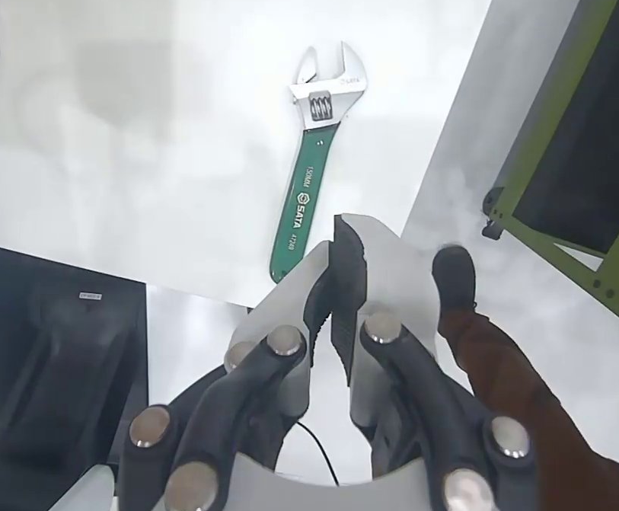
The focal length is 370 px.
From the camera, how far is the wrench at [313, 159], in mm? 222 mm
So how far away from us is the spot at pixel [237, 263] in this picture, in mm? 264 mm
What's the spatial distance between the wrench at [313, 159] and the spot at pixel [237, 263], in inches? 3.7 in
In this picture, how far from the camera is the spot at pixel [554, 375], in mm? 1111 mm
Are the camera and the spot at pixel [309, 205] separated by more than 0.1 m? yes
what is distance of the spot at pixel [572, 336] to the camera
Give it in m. 1.054 m
